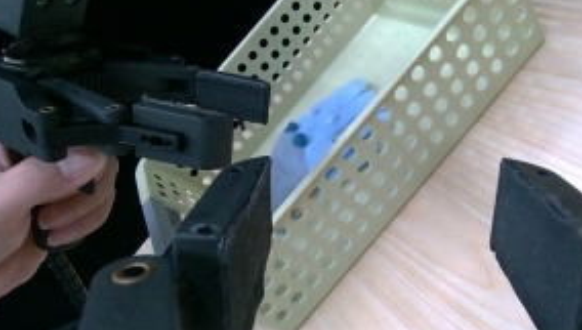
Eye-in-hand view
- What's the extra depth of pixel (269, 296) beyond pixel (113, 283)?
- About 202 mm further away.
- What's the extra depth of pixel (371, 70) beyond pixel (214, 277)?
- About 321 mm further away.
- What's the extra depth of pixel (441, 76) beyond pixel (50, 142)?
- About 80 mm further away.
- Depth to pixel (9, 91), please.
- 184 mm or so.
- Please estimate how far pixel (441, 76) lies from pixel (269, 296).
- 167 mm or so.
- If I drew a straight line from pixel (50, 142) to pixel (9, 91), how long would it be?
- ~30 mm
